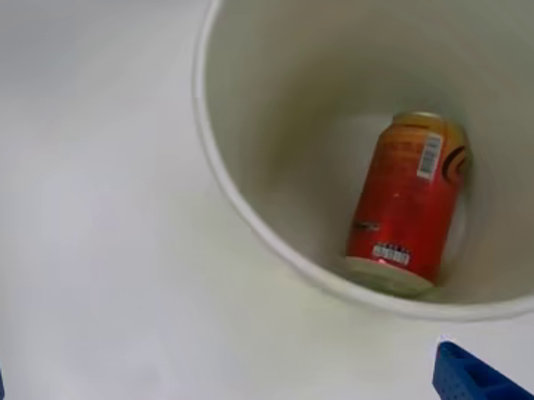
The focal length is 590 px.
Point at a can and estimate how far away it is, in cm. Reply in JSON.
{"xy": [405, 208], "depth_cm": 38.6}
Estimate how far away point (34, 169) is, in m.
0.506
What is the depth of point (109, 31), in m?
0.539
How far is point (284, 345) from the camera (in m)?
0.441
